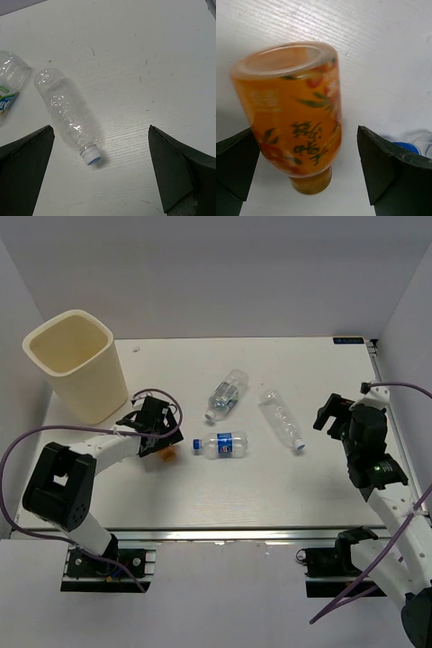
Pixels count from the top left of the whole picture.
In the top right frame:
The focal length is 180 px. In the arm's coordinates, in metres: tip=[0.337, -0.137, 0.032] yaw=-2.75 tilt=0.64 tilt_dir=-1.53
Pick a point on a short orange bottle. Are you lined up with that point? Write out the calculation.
Short orange bottle: pixel (294, 117)
Spot straight below the gripper: (304, 121)
Error right in the image ≈ -0.018 m
Error up in the image ≈ 0.028 m
Image right, in the arm's axes = (cos(yaw), sin(yaw)) = (cos(-2.75), sin(-2.75)) = (-0.924, -0.382)
Image up, in the arm's axes = (-sin(yaw), cos(yaw)) = (0.382, -0.924)
Move = error right · image right + error up · image up = -0.018 · (-0.924, -0.382) + 0.028 · (0.382, -0.924) = (0.027, -0.019) m
New position = tip + move = (0.337, -0.137) + (0.027, -0.019) = (0.364, -0.156) m
Length of the move = √(0.027² + (-0.019)²) = 0.033 m
Lined up (within 0.02 m)? 0.033 ≥ 0.02, so no
